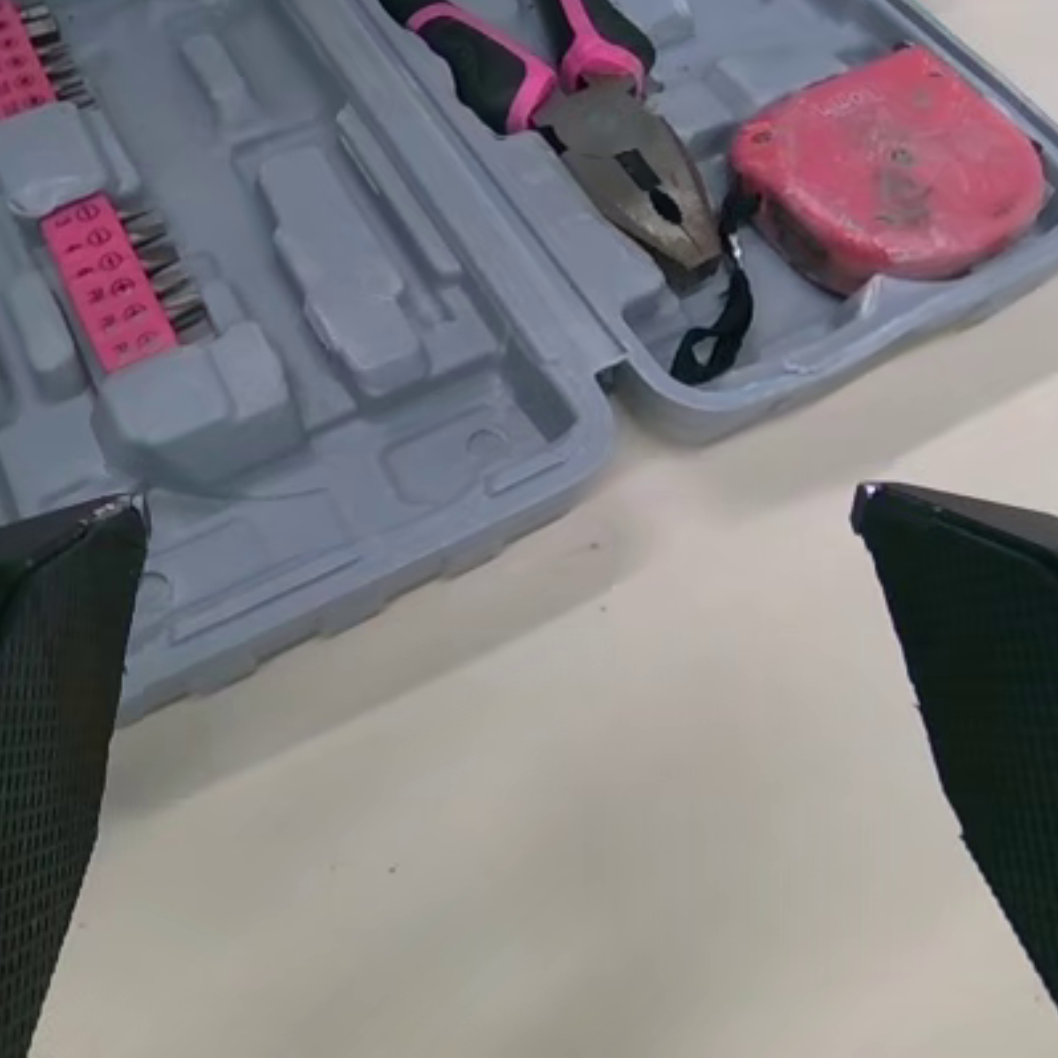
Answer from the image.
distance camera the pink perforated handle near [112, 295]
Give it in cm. 21.5
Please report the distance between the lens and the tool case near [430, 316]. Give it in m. 0.217
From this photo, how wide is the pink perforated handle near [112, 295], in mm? 16
